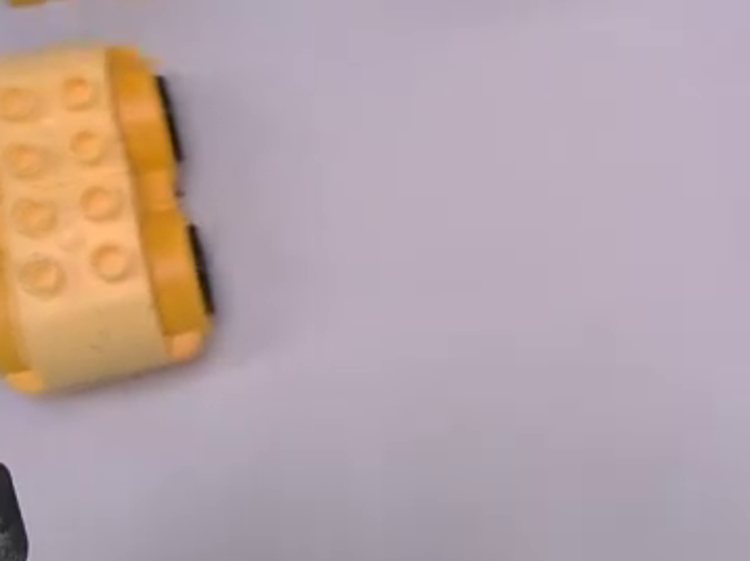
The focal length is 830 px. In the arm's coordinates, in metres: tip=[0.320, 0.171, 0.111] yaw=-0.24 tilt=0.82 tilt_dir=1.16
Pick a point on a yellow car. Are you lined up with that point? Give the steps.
Yellow car: at (86, 281)
Spot straight below the gripper: (328, 509)
Offset right in the image ≈ -0.064 m
Offset up in the image ≈ 0.053 m
Image right, in the arm's axes = (cos(yaw), sin(yaw)) = (cos(-0.24), sin(-0.24)) = (0.971, -0.238)
Image up, in the arm's axes = (-sin(yaw), cos(yaw)) = (0.238, 0.971)
Move = offset right × image right + offset up × image up = -0.064 × (0.971, -0.238) + 0.053 × (0.238, 0.971) = (-0.050, 0.067) m
New position = tip + move = (0.320, 0.171) + (-0.050, 0.067) = (0.270, 0.238) m
Length of the move = √((-0.050)² + 0.067²) = 0.084 m
Lined up (within 0.02 m)? 0.084 ≥ 0.02, so no
